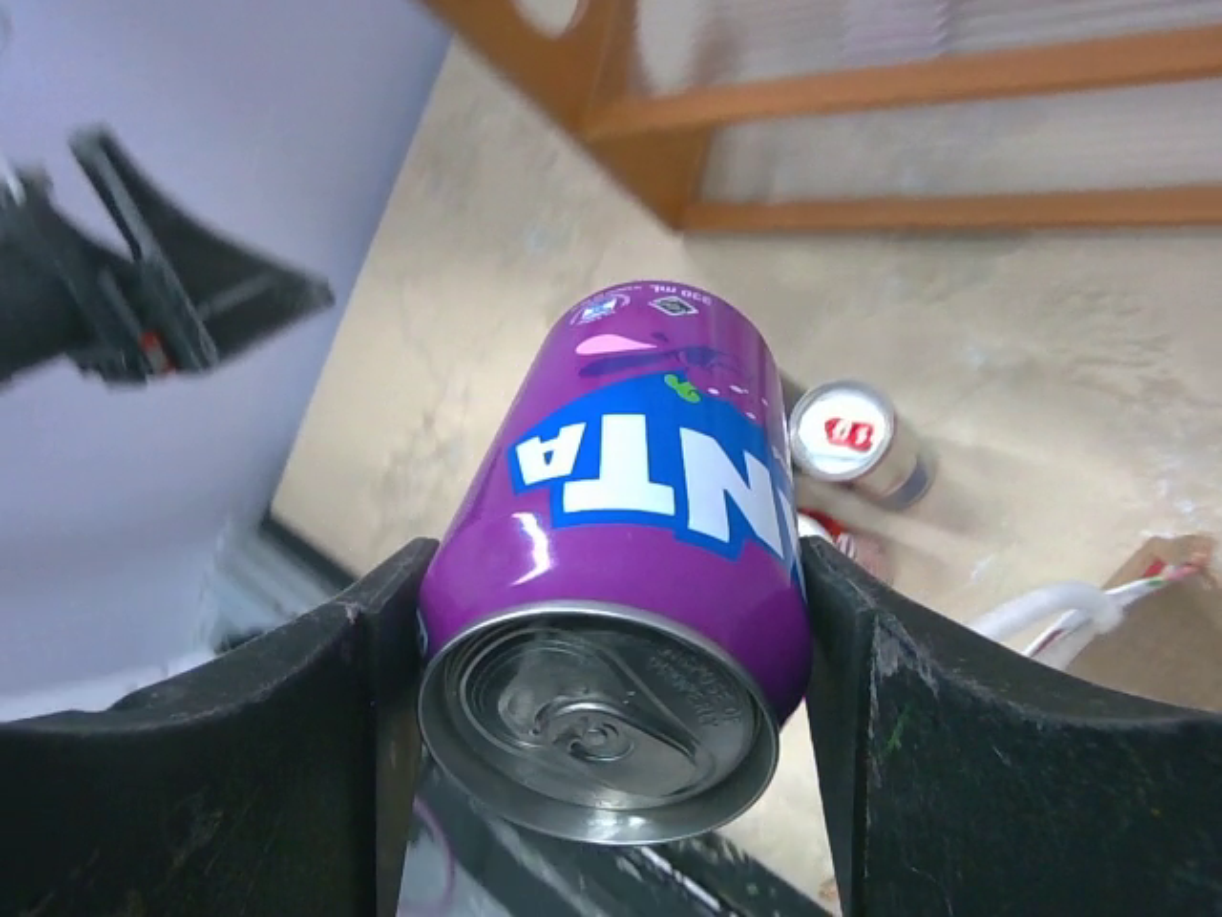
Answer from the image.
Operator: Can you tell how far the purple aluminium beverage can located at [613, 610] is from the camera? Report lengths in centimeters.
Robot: 9.6 cm
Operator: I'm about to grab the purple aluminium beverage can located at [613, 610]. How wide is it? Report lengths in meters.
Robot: 0.056 m
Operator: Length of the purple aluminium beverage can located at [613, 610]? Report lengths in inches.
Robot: 4.4 in
